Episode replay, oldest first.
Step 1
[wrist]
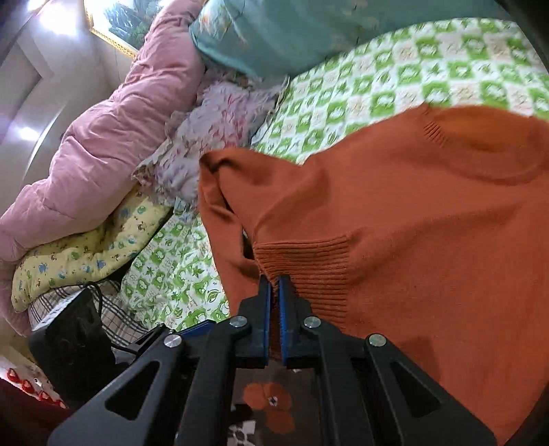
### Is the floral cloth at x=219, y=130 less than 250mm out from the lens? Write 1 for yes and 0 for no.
0

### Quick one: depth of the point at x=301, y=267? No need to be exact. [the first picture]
126mm

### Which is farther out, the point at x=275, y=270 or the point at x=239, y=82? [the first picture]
The point at x=239, y=82

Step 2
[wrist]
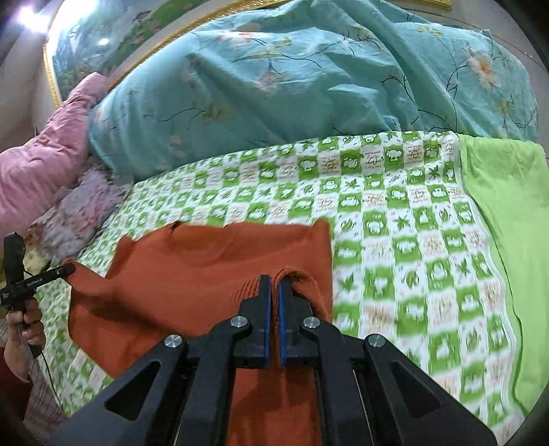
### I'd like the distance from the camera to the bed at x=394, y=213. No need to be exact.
276mm

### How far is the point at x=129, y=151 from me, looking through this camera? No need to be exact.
516mm

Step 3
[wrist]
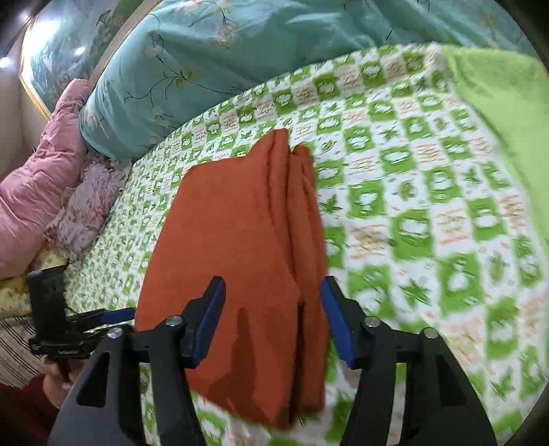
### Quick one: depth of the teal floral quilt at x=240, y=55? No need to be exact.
294mm

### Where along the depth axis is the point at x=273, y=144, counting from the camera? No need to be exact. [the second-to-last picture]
413mm

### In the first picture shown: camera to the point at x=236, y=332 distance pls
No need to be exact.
70mm

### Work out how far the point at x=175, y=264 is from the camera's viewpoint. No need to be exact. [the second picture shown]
337mm

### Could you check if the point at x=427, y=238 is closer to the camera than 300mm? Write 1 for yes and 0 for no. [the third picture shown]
1

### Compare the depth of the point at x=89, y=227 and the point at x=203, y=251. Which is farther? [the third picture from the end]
The point at x=89, y=227

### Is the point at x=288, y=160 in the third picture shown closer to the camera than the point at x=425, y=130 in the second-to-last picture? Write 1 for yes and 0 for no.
1

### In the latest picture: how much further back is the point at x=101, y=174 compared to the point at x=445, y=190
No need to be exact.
424mm

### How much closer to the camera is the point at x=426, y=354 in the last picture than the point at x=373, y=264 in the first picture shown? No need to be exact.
59mm

